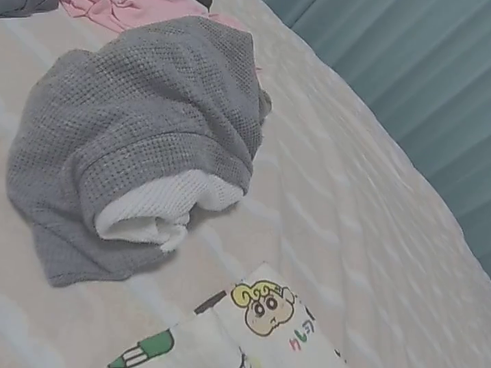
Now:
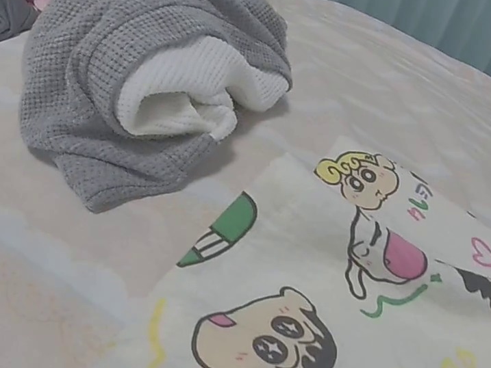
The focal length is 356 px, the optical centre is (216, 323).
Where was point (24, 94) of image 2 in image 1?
[20, 144]
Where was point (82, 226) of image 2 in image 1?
[41, 299]
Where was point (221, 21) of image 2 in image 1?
[209, 141]
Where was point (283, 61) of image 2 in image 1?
[247, 173]
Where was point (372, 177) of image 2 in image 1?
[273, 305]
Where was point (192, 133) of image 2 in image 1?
[148, 244]
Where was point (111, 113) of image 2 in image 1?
[90, 220]
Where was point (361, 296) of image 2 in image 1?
out of view
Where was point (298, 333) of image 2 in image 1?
out of view
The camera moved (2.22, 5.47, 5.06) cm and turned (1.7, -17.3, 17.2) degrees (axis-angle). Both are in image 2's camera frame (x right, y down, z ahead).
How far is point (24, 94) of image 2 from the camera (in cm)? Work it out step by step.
In image 1: (20, 144)
Lens distortion: too large to triangulate
Depth ≈ 14.9 cm
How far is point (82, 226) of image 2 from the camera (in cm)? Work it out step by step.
In image 1: (41, 299)
Lens distortion: too large to triangulate
Depth ≈ 14.4 cm
